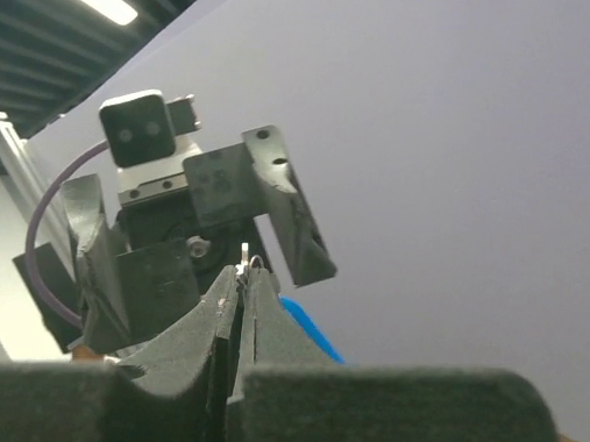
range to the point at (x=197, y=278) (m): 0.28
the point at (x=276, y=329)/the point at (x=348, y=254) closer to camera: point at (x=276, y=329)
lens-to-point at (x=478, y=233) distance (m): 0.74
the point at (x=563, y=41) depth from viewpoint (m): 0.69
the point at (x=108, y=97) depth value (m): 0.82
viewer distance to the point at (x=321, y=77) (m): 0.75
